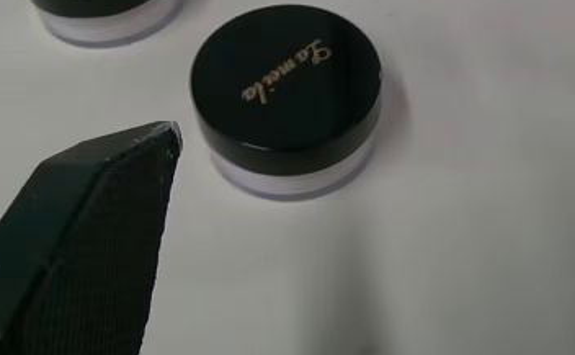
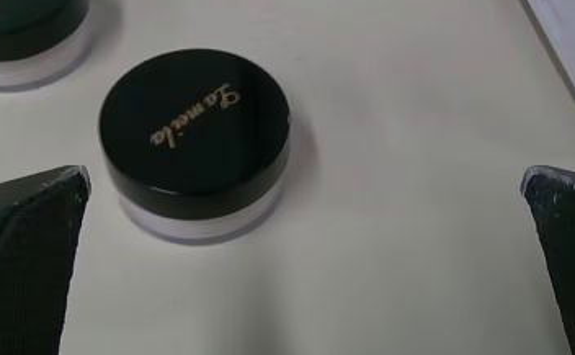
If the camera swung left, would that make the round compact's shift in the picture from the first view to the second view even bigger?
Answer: No
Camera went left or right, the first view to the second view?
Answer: Right
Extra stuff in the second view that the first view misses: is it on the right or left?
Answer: Right
